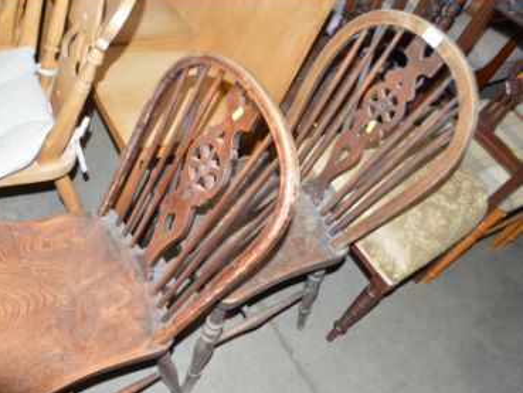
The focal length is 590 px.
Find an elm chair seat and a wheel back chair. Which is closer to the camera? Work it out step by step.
Elm chair seat: pixel (44, 305), depth ≈ 98.4 cm
Wheel back chair: pixel (359, 153), depth ≈ 108.8 cm
Comparison: 98.4 < 108.8
Closer: elm chair seat
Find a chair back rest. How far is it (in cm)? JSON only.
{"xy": [203, 185], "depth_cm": 85.8}
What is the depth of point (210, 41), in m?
1.51
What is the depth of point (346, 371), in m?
1.47
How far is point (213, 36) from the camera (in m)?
1.50
